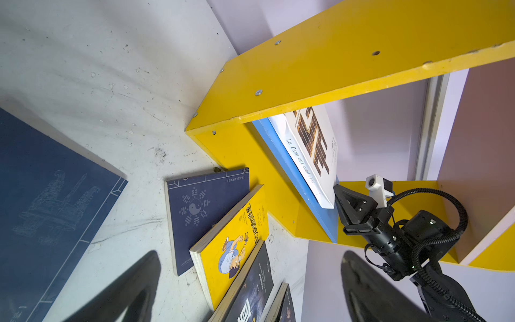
Sorting by position in the frame with the lowest in the image listed first, which of the white book located at (303, 128) or the dark book located at (245, 311) comes first?
The dark book

If a push sent the yellow book located at (220, 253) sliding away from the white book located at (303, 128), which direction would it head from the camera's viewpoint, right or left?
Left

Would the navy book located at (59, 192) be in the half of this photo touching the neighbouring image if the neighbour went on the left?
Yes

After turning the picture upside down, would the navy book located at (59, 192) end up nearer the bottom edge than the dark book located at (245, 311)?
Yes

After rotating the image 180 degrees, is the white book located at (303, 128) on the right or left of the navy book located at (59, 192)?
Left

Using screen coordinates where y increases downward, is the dy needed to move a cursor from the white book located at (303, 128) to the yellow book located at (220, 253) positive or negative?
Positive

